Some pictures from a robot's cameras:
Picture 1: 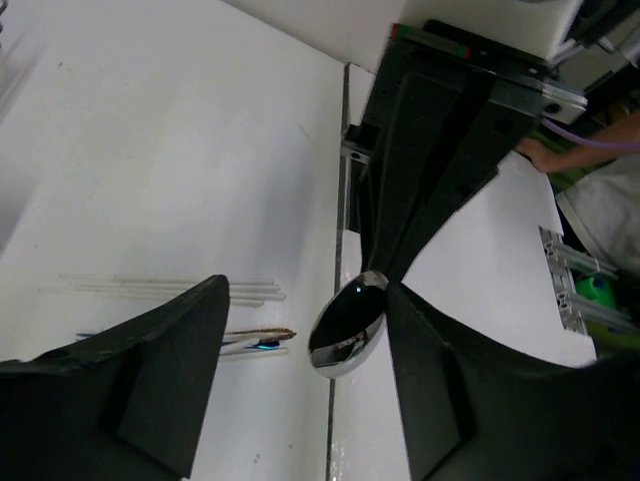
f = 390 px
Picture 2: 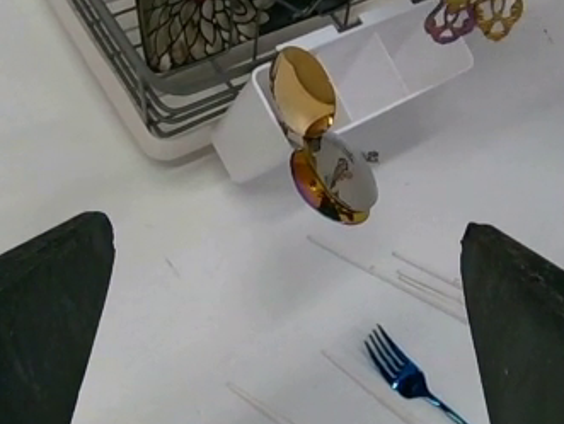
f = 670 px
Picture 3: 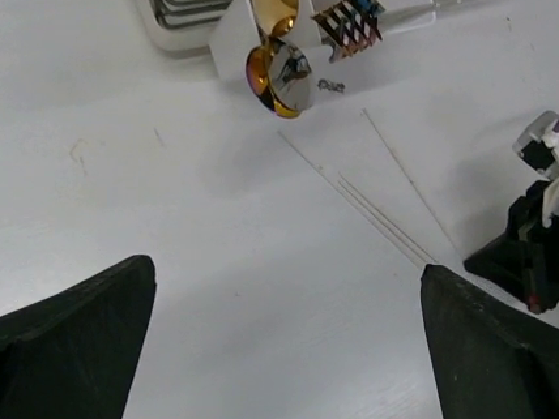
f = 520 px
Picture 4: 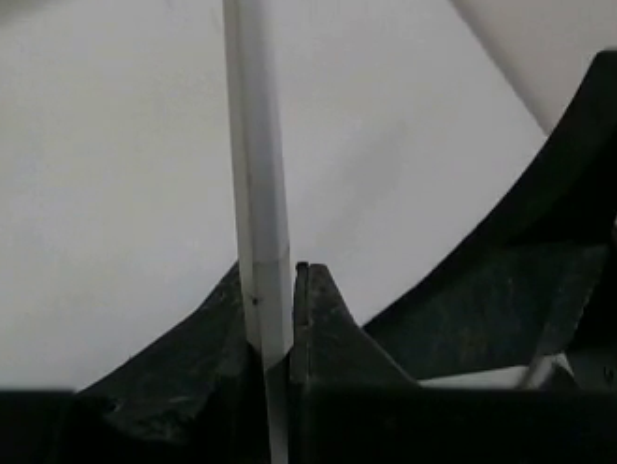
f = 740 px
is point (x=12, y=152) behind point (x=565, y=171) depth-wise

yes

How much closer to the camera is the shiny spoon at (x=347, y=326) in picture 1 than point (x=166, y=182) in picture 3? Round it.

27 cm

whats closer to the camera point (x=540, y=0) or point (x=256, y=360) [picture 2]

point (x=256, y=360)

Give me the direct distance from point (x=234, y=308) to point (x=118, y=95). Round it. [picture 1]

32 cm

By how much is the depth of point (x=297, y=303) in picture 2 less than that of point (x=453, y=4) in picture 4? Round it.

26 cm

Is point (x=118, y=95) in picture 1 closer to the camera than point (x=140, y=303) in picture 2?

no

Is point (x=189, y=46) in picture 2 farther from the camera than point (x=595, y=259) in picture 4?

yes

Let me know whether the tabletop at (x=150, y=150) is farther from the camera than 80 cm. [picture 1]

no

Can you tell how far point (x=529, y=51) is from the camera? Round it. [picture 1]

14 cm

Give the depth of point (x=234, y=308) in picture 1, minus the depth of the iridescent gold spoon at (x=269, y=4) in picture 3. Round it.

21 cm

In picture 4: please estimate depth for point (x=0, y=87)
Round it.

45 cm

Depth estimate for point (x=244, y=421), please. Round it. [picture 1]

42 cm

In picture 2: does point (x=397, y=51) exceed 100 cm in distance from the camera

no

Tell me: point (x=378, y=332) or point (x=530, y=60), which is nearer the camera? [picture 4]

point (x=378, y=332)

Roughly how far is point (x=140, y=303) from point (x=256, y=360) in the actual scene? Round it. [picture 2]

8 cm

